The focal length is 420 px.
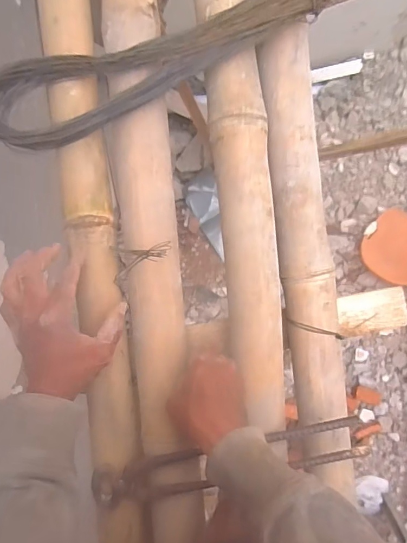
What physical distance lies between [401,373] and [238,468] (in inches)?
87.58

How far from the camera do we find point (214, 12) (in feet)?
1.536

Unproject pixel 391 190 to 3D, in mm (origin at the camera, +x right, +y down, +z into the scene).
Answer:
(958, -407, 2256)

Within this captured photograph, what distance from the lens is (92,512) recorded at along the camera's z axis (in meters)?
0.434

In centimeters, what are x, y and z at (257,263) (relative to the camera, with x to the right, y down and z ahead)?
(5.8, -0.8, 46.1)

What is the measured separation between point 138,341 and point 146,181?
0.180 meters

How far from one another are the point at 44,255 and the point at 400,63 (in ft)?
7.501

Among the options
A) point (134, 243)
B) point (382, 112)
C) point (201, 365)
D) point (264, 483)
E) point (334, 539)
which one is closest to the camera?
point (334, 539)

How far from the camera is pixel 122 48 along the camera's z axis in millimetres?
464

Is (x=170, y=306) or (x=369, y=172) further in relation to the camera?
(x=369, y=172)

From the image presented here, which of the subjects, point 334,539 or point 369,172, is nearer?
point 334,539

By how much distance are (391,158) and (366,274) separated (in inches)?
23.32

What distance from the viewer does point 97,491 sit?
1.457 feet

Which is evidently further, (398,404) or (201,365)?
(398,404)

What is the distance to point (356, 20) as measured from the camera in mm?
1940

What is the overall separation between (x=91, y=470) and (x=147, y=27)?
487 mm

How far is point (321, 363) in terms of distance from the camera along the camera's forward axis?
482mm

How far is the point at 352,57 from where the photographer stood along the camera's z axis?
2.128 m

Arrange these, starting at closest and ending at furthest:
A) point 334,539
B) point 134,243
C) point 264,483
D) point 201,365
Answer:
point 334,539
point 264,483
point 201,365
point 134,243

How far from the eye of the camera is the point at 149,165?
0.467m

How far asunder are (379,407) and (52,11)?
2.336 m

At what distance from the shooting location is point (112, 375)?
46.5cm

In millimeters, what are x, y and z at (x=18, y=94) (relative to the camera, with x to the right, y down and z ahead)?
(-198, -187, 452)
